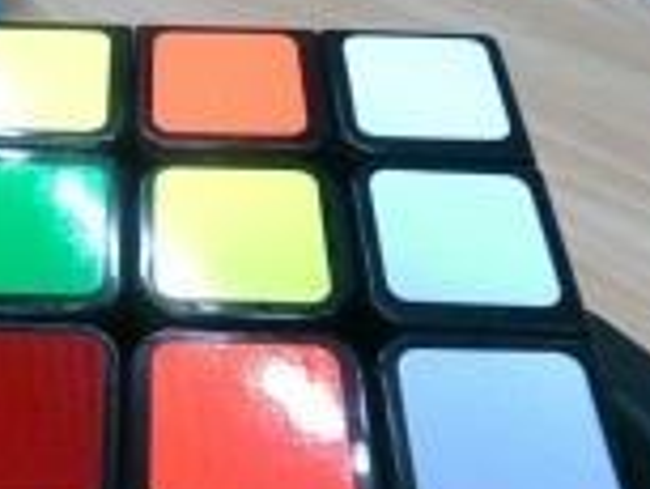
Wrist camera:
<question>Estimate how far from the lens the point at (x=443, y=201) is. Report lengths in centimetres. Just the number.</question>
<answer>7.7</answer>
<question>The cube @ (x=240, y=367) is how far from the camera in centimetres? Just the number.</question>
<answer>6.5</answer>
<question>distance from camera to the point at (x=104, y=129) in centimetres? Just the number.</question>
<answer>7.5</answer>
<question>Can you estimate how far the cube @ (x=240, y=367) is from the point at (x=528, y=244) in centimetres? Just the number.</question>
<answer>2.6</answer>
